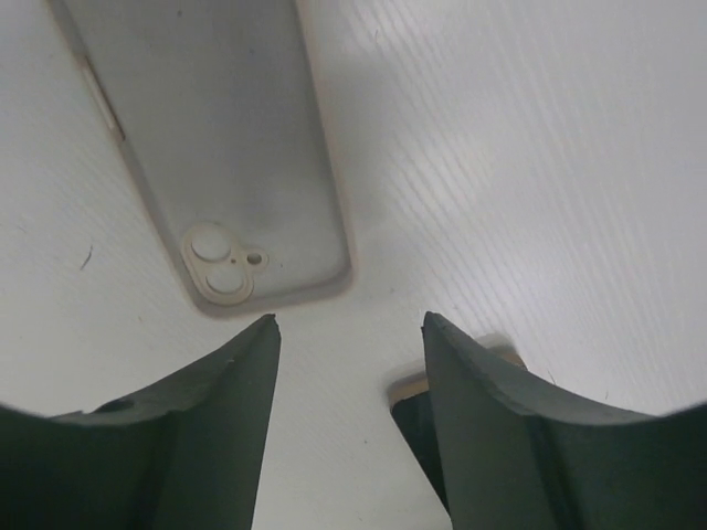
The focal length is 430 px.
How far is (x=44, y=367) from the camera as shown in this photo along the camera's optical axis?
0.210m

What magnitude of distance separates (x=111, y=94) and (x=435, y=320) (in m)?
0.134

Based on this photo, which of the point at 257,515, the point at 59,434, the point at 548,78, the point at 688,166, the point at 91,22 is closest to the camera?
the point at 59,434

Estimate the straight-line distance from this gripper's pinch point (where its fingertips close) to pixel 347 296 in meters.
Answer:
0.052

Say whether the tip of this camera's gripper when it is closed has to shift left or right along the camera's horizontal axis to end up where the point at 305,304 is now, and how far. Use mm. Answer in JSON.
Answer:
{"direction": "left", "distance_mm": 22}

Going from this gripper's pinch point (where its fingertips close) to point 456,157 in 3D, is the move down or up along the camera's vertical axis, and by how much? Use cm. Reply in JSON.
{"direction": "up", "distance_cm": 6.2}

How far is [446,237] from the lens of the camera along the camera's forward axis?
189 mm

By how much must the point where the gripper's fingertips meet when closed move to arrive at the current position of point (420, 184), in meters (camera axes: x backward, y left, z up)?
(-0.025, -0.028, 0.052)

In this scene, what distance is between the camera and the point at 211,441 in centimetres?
7.7

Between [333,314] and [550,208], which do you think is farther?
[333,314]

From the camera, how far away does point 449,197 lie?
7.02 inches

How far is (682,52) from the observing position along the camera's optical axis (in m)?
0.155

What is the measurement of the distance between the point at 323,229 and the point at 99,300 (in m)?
0.106

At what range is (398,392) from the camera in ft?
0.775

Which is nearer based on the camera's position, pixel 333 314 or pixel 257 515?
pixel 333 314

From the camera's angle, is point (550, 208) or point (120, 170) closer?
point (120, 170)

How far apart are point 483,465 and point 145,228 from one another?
0.155m

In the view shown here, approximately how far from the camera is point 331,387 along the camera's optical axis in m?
0.232

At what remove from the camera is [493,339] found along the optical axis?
8.76 inches

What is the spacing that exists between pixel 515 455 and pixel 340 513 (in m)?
0.281

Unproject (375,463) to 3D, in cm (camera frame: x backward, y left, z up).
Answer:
(-27.3, -1.3, -12.2)

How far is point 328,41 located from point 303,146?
37 millimetres

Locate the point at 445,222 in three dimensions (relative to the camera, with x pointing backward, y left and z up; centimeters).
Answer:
(-18.4, -3.9, 2.1)

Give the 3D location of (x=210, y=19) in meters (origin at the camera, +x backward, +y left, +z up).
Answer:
(-0.138, 0.047, 0.082)

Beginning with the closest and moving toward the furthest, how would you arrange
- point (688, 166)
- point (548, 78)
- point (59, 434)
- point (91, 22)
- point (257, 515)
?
point (59, 434), point (91, 22), point (548, 78), point (688, 166), point (257, 515)

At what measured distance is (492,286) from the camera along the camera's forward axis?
20.4cm

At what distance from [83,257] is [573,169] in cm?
20.7
